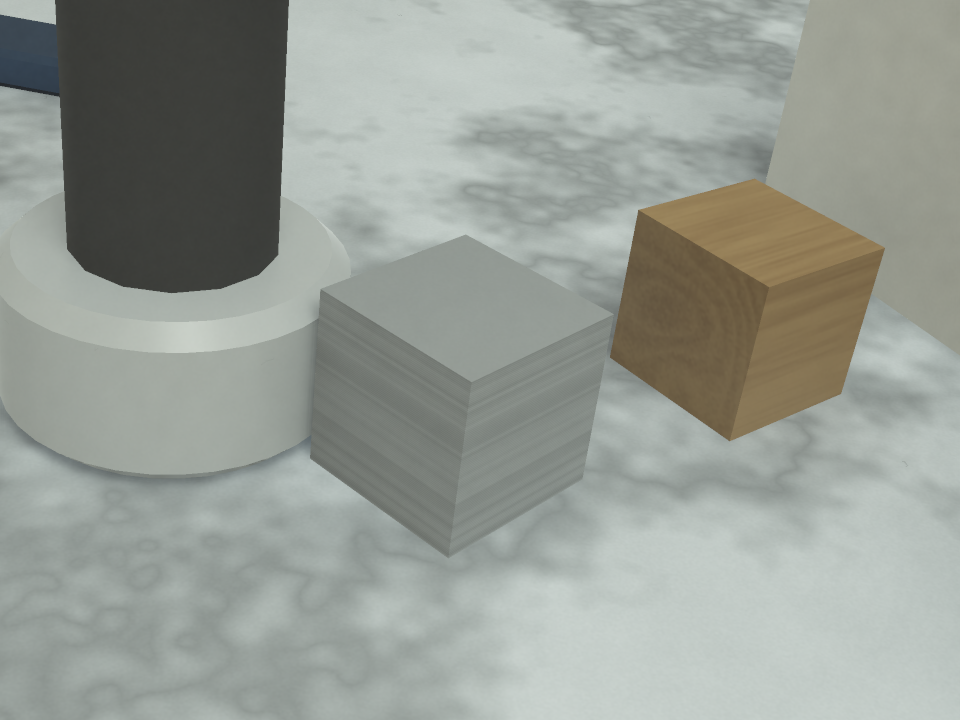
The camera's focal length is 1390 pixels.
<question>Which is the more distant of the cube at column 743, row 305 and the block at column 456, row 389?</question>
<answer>The cube.</answer>
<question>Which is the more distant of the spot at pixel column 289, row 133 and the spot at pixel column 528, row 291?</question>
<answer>The spot at pixel column 289, row 133.</answer>
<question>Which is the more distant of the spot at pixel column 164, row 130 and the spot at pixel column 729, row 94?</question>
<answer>The spot at pixel column 729, row 94.</answer>
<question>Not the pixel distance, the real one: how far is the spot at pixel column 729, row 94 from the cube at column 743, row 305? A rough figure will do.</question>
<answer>21 cm.</answer>
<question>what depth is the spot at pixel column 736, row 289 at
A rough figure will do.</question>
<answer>29 cm.</answer>
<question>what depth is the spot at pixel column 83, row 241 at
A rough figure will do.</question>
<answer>26 cm.</answer>
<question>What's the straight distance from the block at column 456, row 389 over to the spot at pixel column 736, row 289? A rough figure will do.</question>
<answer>8 cm.</answer>
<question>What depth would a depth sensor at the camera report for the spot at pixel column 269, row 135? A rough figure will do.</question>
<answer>25 cm.</answer>
